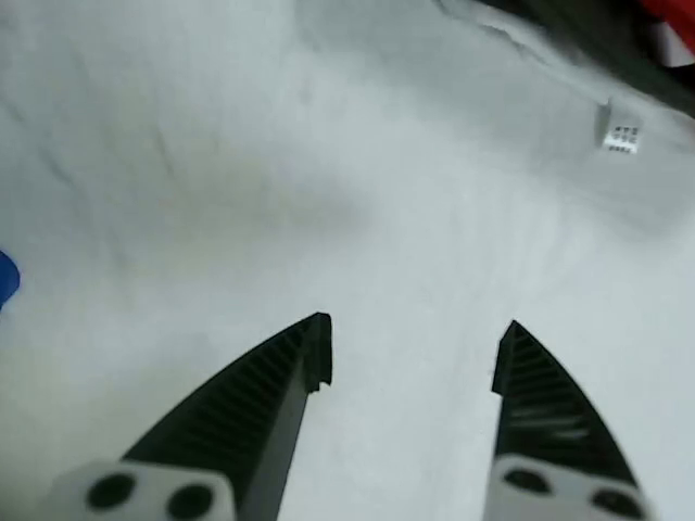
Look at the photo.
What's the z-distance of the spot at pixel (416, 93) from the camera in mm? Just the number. 176
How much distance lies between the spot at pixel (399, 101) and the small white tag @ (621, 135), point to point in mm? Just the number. 84
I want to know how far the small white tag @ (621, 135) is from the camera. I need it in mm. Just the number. 183
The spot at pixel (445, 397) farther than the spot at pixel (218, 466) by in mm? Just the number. 105
